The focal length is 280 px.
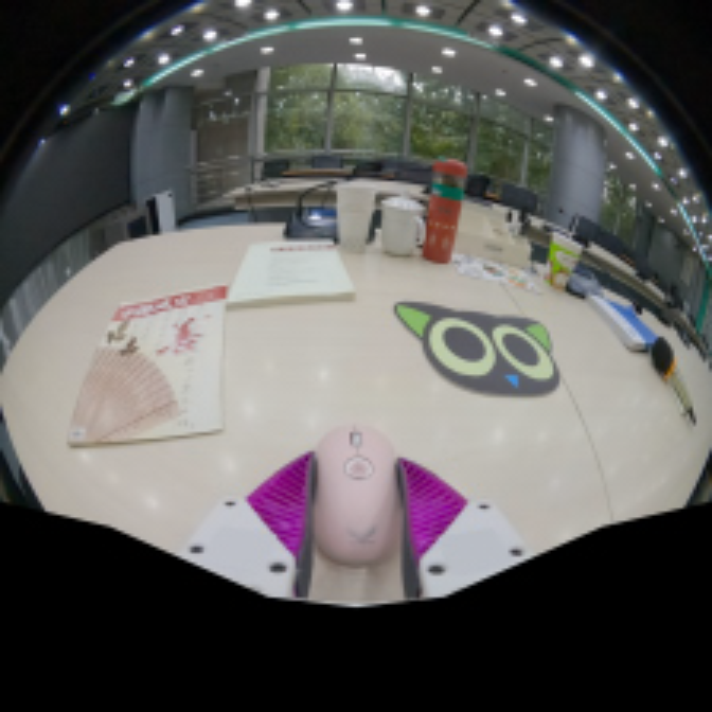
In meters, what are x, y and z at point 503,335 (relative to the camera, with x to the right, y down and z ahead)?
(0.204, -0.028, 0.347)

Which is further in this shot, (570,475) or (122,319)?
(122,319)

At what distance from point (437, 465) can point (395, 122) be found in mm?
5371

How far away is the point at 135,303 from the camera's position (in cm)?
35.3

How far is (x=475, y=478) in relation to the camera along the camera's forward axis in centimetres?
19.2

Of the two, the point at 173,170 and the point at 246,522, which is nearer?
the point at 246,522

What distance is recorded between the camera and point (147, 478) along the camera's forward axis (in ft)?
0.53

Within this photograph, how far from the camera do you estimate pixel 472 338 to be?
13.12 inches

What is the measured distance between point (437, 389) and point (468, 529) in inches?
7.61

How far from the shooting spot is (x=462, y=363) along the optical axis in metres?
0.30

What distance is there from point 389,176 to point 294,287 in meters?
2.82

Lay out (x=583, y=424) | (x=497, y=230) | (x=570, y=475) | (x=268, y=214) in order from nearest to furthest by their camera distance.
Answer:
(x=570, y=475) → (x=583, y=424) → (x=497, y=230) → (x=268, y=214)

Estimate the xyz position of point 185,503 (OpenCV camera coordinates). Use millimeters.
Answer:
(-127, 110, 154)

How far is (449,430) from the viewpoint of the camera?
0.749 ft

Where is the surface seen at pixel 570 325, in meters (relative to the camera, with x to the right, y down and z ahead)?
(0.404, -0.055, 0.406)

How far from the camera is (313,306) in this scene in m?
0.36

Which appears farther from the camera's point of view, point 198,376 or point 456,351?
point 456,351

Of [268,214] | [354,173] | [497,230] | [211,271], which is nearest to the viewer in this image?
[211,271]

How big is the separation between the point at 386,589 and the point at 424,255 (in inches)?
21.93

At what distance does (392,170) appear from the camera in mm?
2519

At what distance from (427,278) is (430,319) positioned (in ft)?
0.47

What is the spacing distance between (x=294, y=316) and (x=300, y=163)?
5090mm

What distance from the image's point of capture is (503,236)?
59.6 centimetres
